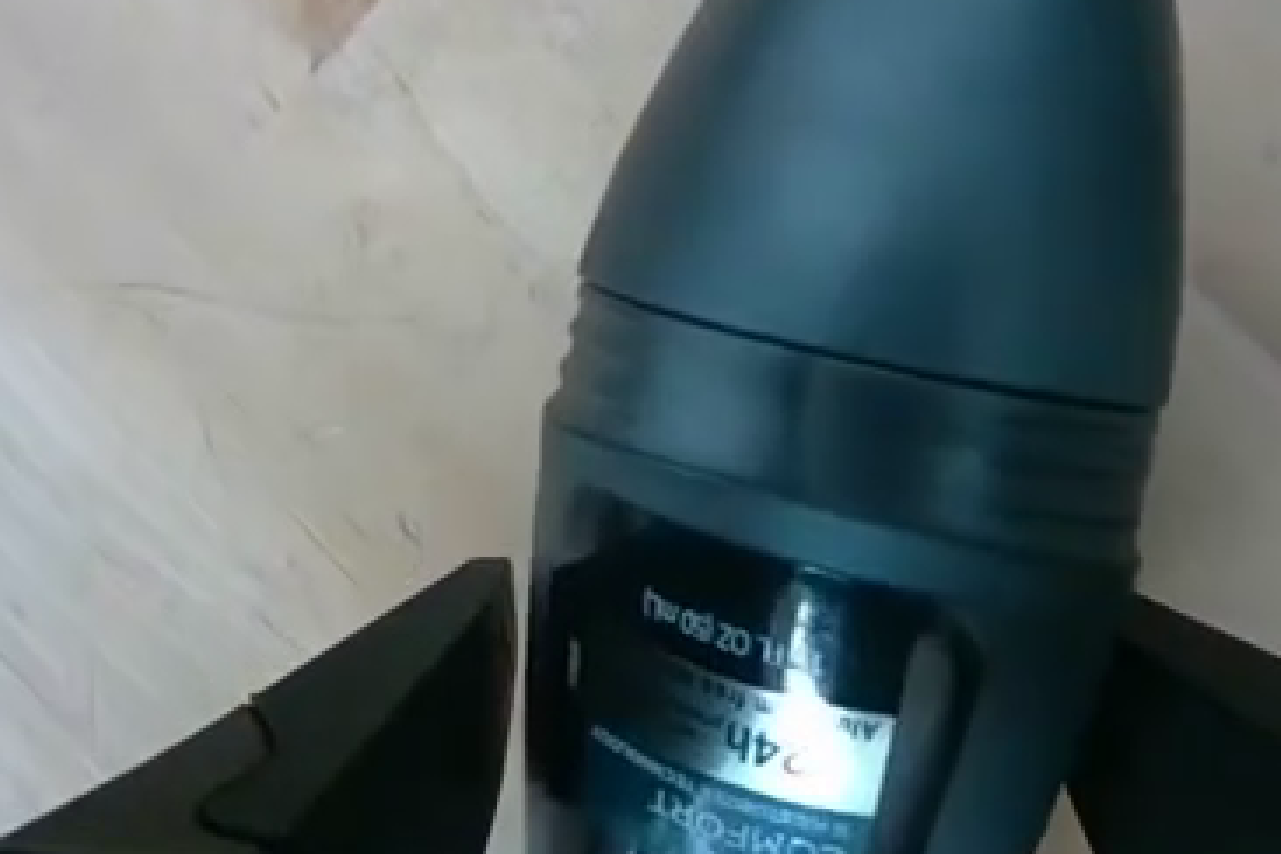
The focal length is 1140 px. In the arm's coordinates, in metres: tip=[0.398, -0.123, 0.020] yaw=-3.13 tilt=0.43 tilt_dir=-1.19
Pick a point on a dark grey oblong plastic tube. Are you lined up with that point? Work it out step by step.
Dark grey oblong plastic tube: pixel (862, 390)
Going straight down, the gripper lands at: (779, 611)
Gap right in the image: about 0.008 m
Gap up in the image: about 0.018 m
Image right, in the arm's axes = (cos(yaw), sin(yaw)) = (cos(-3.13), sin(-3.13)) = (-1.000, -0.012)
Image up, in the arm's axes = (-sin(yaw), cos(yaw)) = (0.012, -1.000)
Move = gap right * image right + gap up * image up = 0.008 * (-1.000, -0.012) + 0.018 * (0.012, -1.000) = (-0.008, -0.018) m
Target = tip + move = (0.398, -0.123) + (-0.008, -0.018) = (0.390, -0.141) m
Length of the move = sqrt((-0.008)^2 + (-0.018)^2) = 0.01970 m
Lined up (within 0.02 m)? 0.01970 < 0.02, so yes
